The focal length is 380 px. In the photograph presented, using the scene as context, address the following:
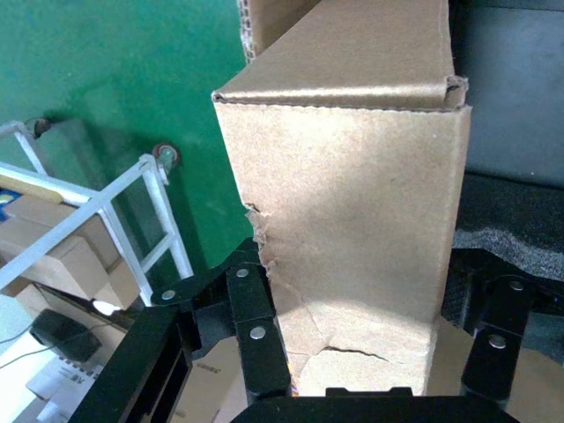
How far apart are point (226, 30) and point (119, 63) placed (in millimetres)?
479

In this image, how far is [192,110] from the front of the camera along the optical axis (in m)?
1.367

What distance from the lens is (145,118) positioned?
149.8cm

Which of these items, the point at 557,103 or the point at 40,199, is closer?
the point at 557,103

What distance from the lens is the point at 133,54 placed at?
1.332m

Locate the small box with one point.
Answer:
(358,221)

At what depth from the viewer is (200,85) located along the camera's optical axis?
4.222 ft

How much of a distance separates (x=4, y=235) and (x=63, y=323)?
2.267 feet

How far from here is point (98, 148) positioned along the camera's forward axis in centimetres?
174.8

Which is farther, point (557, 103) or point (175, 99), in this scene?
point (175, 99)

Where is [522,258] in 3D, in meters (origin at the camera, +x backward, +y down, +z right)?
(-0.341, 0.045, 0.227)

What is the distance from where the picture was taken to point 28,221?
4.077 feet

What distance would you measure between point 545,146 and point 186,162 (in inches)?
53.08

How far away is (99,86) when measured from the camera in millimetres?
1508

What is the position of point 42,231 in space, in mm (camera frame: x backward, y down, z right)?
(-1202, 60, -707)

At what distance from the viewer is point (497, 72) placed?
358mm

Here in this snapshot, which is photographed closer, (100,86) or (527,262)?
(527,262)

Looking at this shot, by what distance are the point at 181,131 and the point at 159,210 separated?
0.999ft
